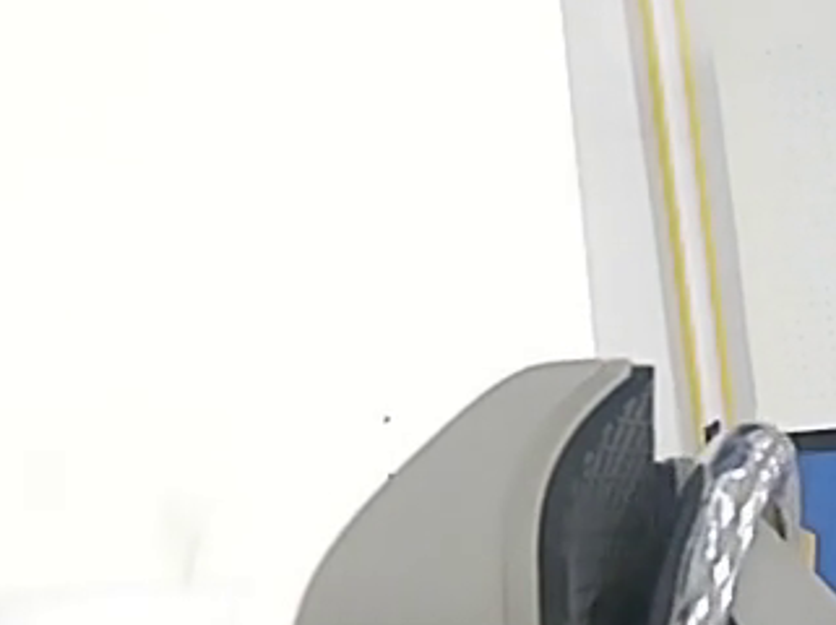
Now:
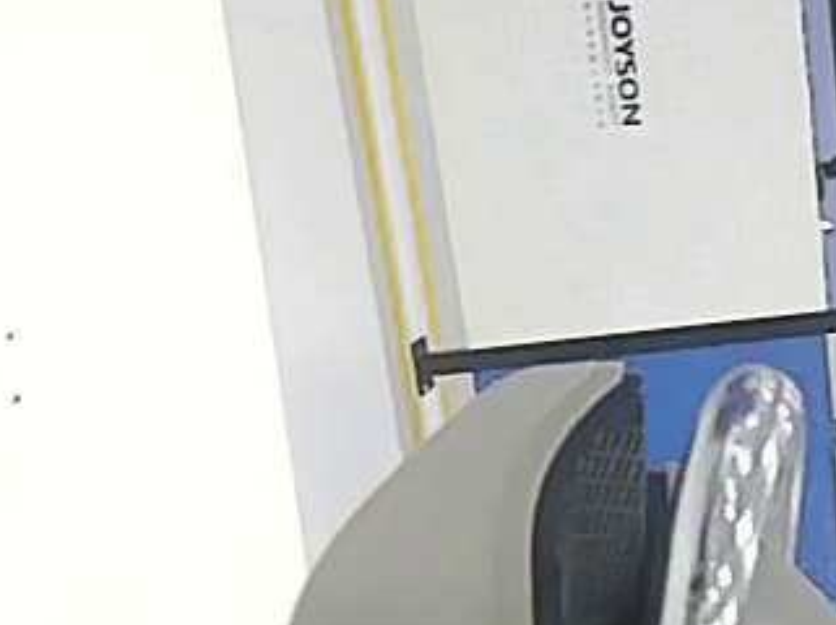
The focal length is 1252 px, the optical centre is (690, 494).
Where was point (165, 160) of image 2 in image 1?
[521, 257]
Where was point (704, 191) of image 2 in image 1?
out of view
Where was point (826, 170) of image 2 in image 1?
out of view
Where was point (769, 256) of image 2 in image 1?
out of view
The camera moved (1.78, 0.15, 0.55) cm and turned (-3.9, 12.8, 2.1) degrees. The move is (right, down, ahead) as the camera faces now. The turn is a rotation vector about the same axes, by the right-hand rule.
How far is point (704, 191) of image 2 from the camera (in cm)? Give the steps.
In image 1: out of view, so can't triangulate
Depth by eye ≈ 318.5 cm
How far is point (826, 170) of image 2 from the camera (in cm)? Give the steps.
In image 1: out of view, so can't triangulate
Depth by eye ≈ 331.9 cm
